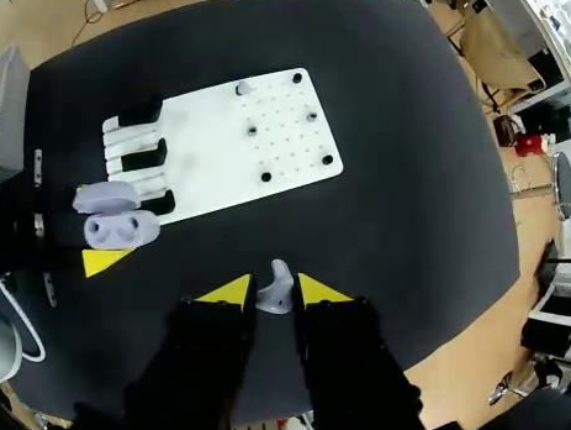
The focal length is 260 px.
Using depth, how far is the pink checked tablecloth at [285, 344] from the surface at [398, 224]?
I can't find the pink checked tablecloth in this picture.
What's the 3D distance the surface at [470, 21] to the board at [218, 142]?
I'd say 1307mm.
